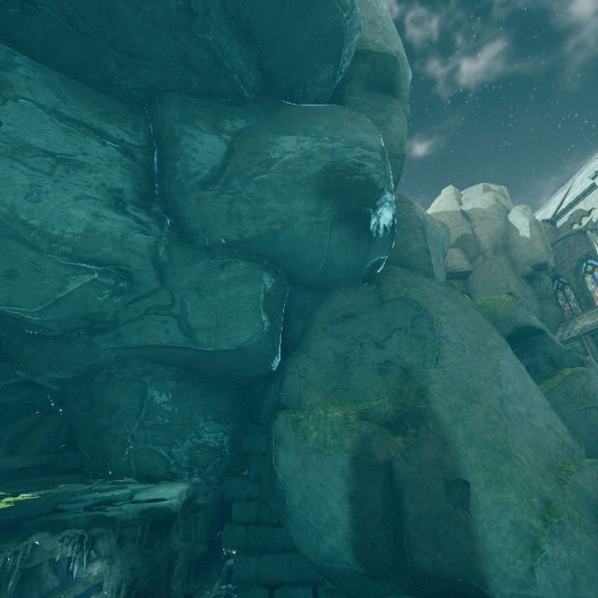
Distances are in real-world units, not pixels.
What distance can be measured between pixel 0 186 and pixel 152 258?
84.1 inches

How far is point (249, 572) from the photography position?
18.7 ft

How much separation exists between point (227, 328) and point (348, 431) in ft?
8.74

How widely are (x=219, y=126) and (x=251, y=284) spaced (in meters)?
3.13

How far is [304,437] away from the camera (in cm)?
424

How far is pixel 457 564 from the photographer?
10.1 feet

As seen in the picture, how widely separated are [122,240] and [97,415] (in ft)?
10.6

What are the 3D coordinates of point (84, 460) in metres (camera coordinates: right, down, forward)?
(-4.17, 3.14, 5.82)

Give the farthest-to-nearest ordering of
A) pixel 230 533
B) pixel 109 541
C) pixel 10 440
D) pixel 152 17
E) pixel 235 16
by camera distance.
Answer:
pixel 10 440 > pixel 109 541 > pixel 230 533 > pixel 235 16 > pixel 152 17

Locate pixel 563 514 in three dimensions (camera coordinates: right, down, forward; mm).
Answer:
(2936, 2387, 3314)

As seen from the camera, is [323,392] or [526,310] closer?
[323,392]

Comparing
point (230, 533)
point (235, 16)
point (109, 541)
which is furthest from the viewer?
point (109, 541)

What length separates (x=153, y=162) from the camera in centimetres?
575

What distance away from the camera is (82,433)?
5.77 meters

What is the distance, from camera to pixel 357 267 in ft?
20.4

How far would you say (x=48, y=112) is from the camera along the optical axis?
15.6 feet

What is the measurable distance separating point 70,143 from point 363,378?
20.8 ft

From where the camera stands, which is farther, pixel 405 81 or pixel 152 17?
pixel 405 81

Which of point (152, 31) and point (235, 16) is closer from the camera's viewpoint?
point (152, 31)

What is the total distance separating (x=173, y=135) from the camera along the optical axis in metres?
5.43

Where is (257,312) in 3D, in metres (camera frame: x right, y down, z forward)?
(-0.77, 0.25, 5.54)

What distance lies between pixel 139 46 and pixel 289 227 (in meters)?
3.70

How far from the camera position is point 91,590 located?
22.4 meters
